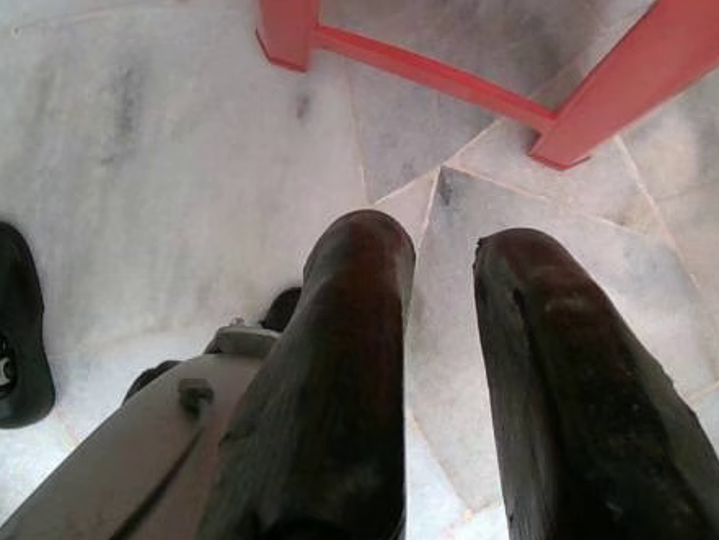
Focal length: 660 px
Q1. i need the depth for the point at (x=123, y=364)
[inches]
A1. 26.3

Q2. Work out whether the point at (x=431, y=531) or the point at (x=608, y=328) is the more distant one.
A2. point at (x=431, y=531)

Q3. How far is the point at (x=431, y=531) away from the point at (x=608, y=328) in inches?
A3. 26.3

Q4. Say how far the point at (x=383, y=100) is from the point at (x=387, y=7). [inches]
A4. 3.6

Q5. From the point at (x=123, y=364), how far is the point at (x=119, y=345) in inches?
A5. 0.8

